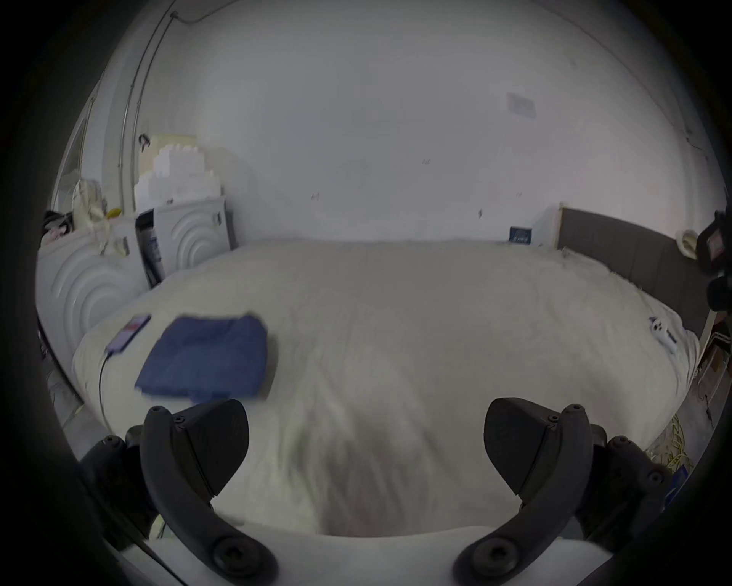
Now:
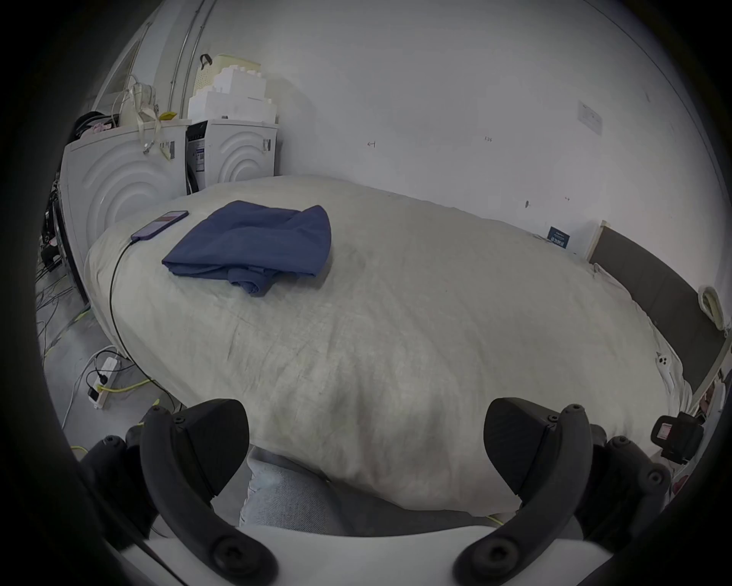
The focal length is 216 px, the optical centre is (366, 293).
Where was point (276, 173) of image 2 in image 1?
[232, 244]
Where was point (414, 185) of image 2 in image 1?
[365, 227]
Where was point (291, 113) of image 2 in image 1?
[234, 181]
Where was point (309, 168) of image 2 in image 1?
[262, 232]
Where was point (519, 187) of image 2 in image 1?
[468, 199]
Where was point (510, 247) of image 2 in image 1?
[468, 272]
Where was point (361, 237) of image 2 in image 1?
[306, 320]
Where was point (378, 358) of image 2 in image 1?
[321, 463]
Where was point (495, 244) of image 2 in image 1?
[450, 275]
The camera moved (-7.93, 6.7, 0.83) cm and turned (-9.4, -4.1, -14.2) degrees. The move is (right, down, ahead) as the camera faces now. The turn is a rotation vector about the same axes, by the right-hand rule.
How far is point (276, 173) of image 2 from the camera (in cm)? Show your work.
In image 1: (232, 244)
Lens distortion: too large to triangulate
Depth ≈ 130.0 cm
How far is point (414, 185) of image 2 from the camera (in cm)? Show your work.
In image 1: (365, 227)
Lens distortion: too large to triangulate
Depth ≈ 113.4 cm
